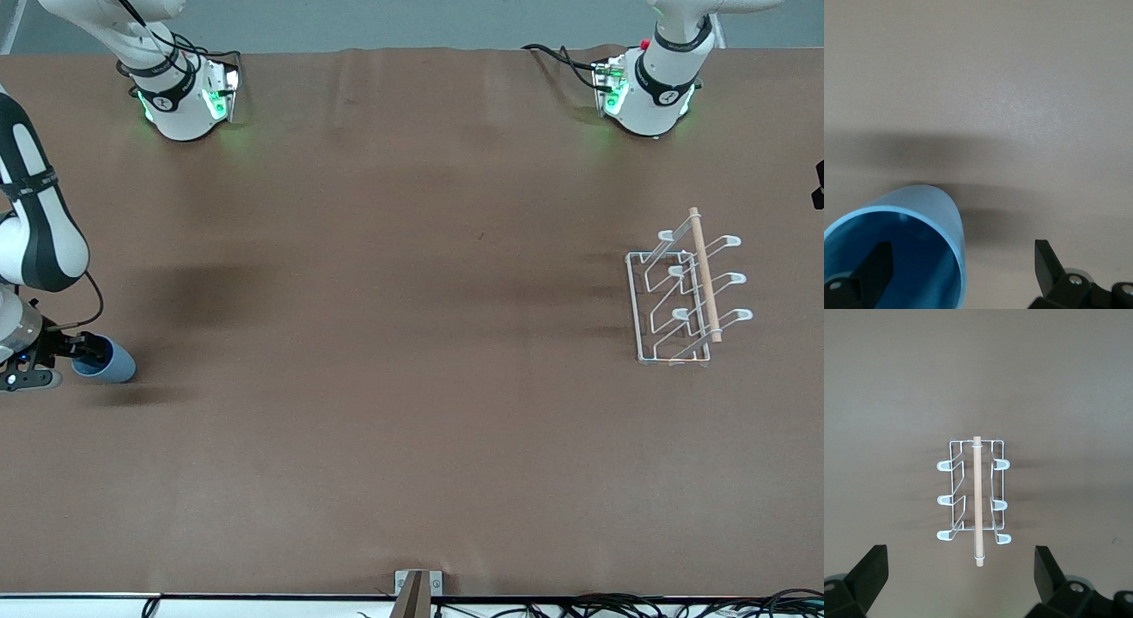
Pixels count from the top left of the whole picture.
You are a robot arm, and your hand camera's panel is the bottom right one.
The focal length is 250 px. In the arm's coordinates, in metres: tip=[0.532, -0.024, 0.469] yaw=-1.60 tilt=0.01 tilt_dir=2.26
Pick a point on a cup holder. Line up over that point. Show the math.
Cup holder: at (975, 502)
Where the gripper would land: (973, 473)
Gap right in the image ≈ 0.006 m
Gap up in the image ≈ -0.033 m
Image right, in the arm's axes = (cos(yaw), sin(yaw)) = (cos(-1.60), sin(-1.60)) = (-0.029, -1.000)
Image up, in the arm's axes = (-sin(yaw), cos(yaw)) = (1.000, -0.029)
Move = gap right × image right + gap up × image up = 0.006 × (-0.029, -1.000) + (-0.033) × (1.000, -0.029) = (-0.033, -0.005) m
Target = tip + move = (0.532, -0.024) + (-0.033, -0.005) = (0.499, -0.029) m
Distance to move = √((-0.033)² + (-0.005)²) = 0.033 m
Already lined up (within 0.02 m)? 0.033 ≥ 0.02, so no
